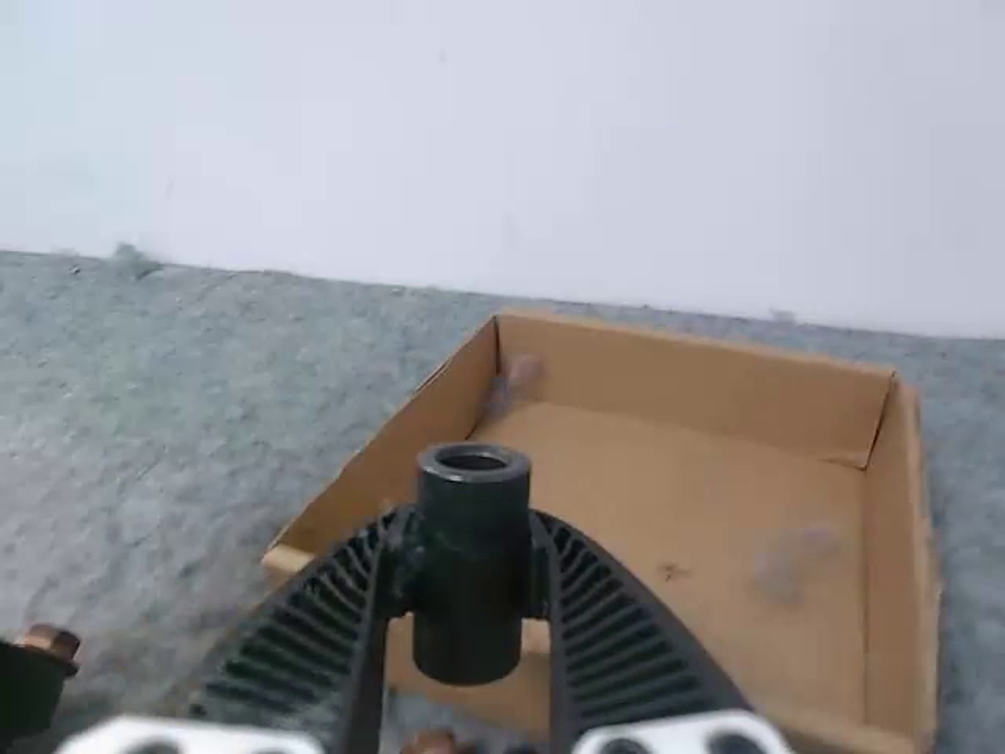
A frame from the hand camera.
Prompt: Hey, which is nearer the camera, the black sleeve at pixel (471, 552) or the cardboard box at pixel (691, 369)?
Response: The black sleeve.

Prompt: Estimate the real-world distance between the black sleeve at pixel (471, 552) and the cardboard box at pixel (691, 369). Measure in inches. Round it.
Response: 8in.

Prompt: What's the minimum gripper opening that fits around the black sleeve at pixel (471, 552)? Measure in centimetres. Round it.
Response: 2cm.

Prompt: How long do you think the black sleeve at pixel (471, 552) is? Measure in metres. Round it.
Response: 0.04m.

